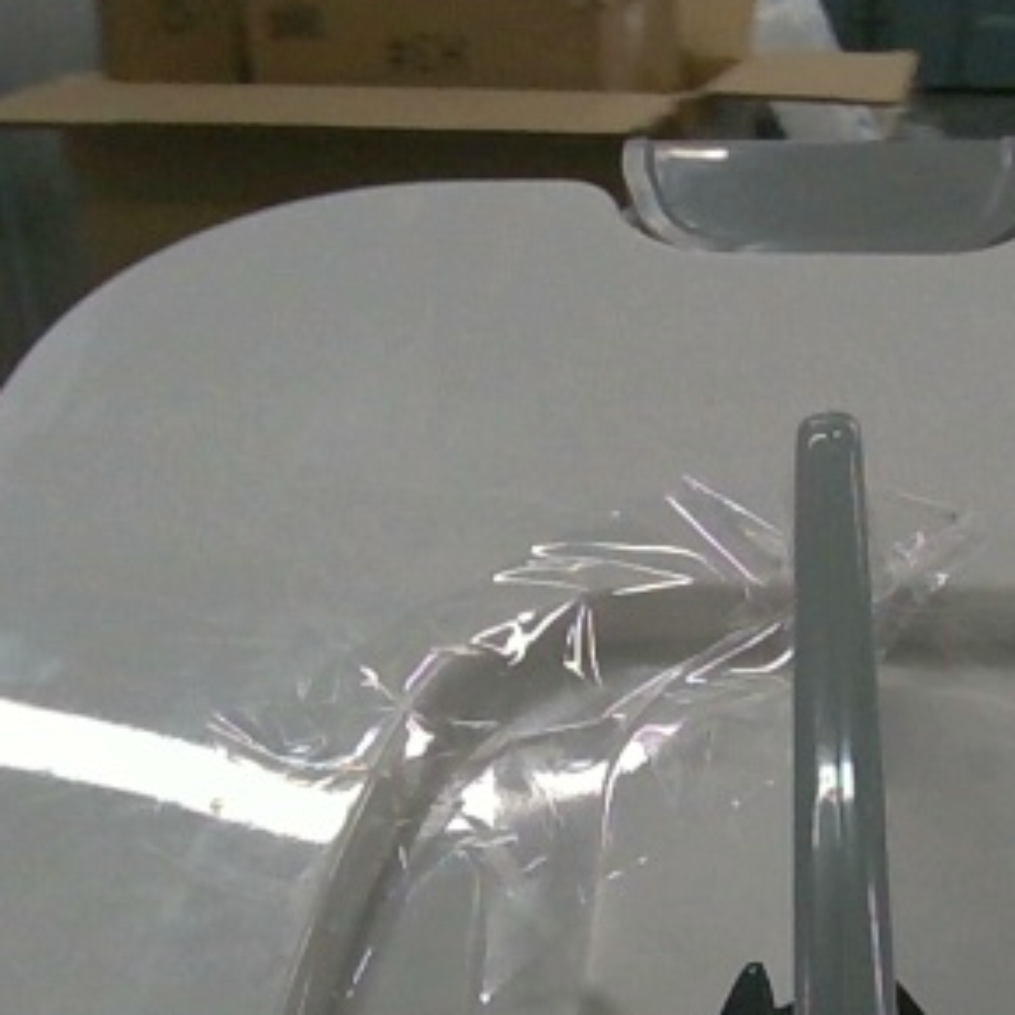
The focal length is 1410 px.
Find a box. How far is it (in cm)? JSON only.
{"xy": [558, 29], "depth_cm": 94.4}
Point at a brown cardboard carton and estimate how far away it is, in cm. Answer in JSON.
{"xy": [166, 1], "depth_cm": 99.6}
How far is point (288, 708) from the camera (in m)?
0.147
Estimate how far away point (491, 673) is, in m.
0.150
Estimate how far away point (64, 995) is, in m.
0.124
